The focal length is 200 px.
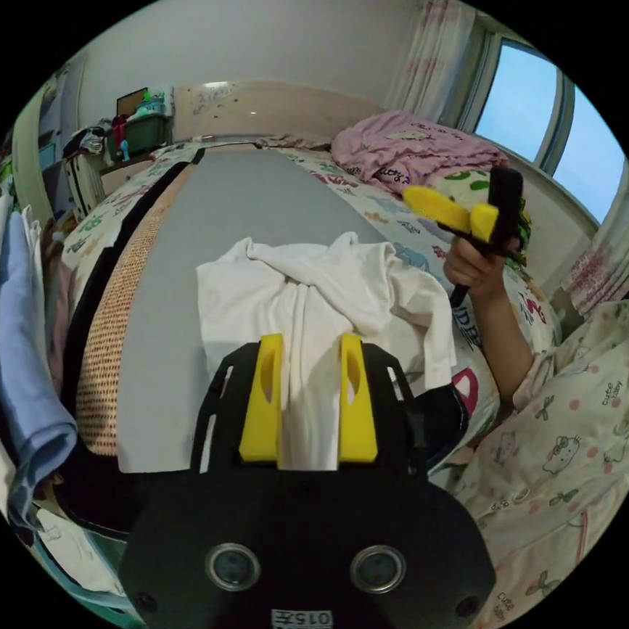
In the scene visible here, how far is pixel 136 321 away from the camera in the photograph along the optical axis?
25.3cm

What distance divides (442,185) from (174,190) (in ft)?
4.29

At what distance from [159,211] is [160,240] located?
21.0 cm

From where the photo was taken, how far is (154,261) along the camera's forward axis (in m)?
0.34

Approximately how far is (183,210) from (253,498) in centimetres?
69.3

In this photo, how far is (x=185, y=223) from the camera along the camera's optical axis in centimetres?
44.8

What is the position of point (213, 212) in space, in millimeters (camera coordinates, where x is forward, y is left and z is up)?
(501, 283, 296)

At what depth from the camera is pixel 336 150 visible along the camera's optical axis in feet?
4.59

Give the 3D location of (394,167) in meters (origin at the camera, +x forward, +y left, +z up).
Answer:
(1.012, -0.482, 0.900)

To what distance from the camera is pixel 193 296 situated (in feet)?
1.01

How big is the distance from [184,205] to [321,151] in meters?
1.86

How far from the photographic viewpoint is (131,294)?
0.932 ft

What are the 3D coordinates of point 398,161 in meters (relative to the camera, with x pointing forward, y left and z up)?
(0.992, -0.511, 0.945)

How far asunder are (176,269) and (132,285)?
0.10 metres

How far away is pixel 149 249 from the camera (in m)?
0.37

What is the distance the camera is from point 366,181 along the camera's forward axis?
1.07 m

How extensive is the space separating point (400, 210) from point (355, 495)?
1.04 m

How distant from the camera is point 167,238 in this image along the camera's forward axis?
399mm
